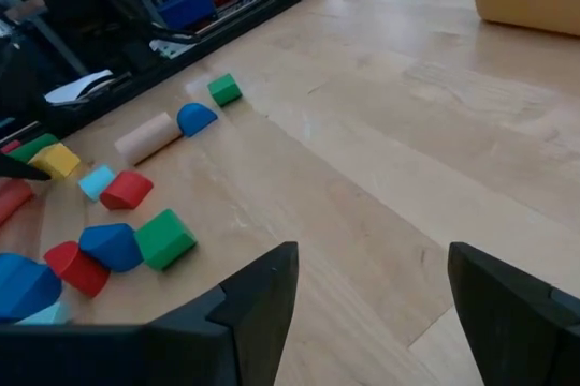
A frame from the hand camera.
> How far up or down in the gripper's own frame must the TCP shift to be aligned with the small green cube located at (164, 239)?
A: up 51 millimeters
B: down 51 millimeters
B
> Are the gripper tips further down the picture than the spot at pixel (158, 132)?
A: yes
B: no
A
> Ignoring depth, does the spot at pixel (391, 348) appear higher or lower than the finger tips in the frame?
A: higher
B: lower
B
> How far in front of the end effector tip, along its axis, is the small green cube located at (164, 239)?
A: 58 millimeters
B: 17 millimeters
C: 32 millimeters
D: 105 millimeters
D
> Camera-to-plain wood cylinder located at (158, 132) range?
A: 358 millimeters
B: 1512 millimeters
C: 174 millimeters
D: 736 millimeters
A
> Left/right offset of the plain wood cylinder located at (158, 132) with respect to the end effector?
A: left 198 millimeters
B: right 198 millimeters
A
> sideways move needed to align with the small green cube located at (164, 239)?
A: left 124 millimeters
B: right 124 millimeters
A
